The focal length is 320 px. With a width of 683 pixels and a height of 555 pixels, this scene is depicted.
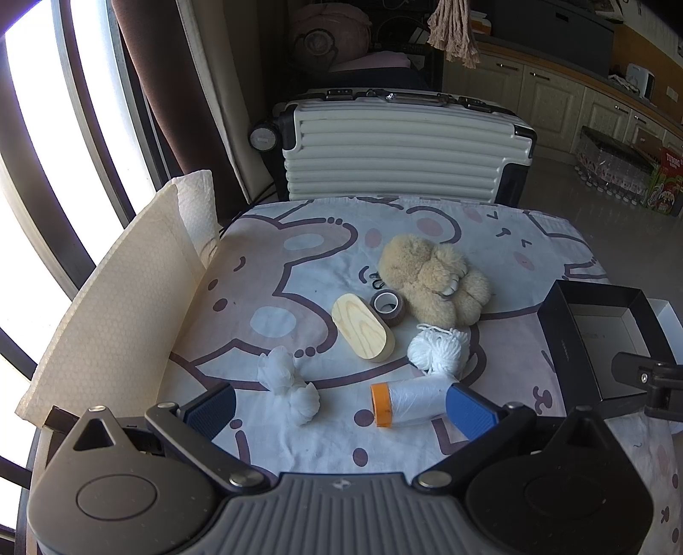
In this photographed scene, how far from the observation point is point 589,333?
36.7cm

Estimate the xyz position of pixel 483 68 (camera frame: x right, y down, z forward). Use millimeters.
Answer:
(579, -997, 920)

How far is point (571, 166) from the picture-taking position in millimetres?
1156

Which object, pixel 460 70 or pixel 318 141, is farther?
pixel 460 70

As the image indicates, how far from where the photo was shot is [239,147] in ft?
1.586

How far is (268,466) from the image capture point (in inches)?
11.58

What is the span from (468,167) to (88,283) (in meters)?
0.622

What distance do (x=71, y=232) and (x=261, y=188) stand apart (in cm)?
38.9

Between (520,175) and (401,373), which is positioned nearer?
(401,373)

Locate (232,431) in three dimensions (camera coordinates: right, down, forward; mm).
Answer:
(-120, 132, 321)

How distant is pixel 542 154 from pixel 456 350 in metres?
1.442

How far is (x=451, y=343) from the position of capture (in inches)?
12.67

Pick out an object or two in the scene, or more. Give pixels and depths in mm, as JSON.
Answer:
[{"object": "oval wooden block", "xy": [363, 328], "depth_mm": 359}, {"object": "white suitcase", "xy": [406, 145], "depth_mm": 494}, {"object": "black box", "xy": [564, 333], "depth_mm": 323}, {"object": "white yarn ball", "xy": [440, 350], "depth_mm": 324}, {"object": "knotted white bag", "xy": [288, 384], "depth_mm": 311}, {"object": "tan plush toy", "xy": [433, 279], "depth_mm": 361}]

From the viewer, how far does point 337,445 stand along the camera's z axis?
1.002 feet

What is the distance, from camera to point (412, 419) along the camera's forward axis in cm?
30.8

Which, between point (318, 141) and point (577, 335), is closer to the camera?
point (577, 335)

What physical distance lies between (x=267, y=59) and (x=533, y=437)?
87.2cm

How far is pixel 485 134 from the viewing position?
45.9 cm
